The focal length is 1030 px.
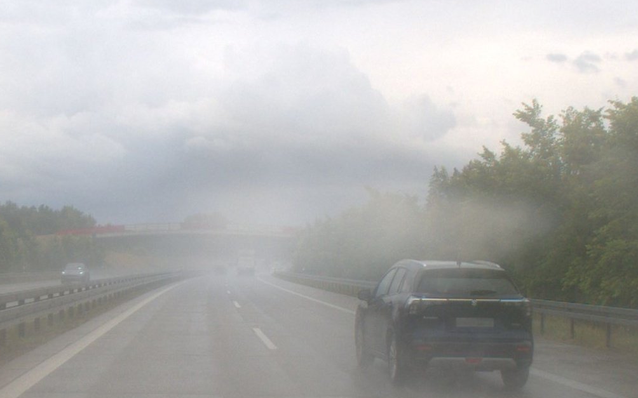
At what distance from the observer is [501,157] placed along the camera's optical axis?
4063 centimetres

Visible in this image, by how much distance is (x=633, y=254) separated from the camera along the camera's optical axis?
24.9 metres

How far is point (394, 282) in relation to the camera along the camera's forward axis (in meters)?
11.1

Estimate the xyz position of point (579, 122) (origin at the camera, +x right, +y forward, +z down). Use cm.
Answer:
(815, 3345, -226)

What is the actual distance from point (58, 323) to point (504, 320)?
53.2 ft

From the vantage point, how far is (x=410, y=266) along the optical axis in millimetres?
11250

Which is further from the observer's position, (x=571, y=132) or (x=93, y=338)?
(x=571, y=132)

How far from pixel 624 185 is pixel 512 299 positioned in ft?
51.1

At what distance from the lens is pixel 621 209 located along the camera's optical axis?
26.9 meters

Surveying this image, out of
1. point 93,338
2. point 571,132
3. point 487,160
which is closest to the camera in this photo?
point 93,338

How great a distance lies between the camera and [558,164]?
32989 mm

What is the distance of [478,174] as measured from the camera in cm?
4030

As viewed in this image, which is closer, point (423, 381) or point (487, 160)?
point (423, 381)

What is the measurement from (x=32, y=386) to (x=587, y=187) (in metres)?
20.0

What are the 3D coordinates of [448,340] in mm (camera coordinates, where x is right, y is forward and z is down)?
(1393, 11194, 1464)

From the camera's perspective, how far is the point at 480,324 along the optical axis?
11.3 metres

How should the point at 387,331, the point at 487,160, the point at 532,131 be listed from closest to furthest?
the point at 387,331
the point at 532,131
the point at 487,160

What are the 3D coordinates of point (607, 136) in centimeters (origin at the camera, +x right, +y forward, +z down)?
(713, 2646, -144)

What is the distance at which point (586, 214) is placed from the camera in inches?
1156

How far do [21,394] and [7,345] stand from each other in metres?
6.92

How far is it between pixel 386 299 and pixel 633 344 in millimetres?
10340

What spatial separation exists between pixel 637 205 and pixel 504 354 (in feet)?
55.7

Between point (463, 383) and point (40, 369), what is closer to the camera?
point (463, 383)
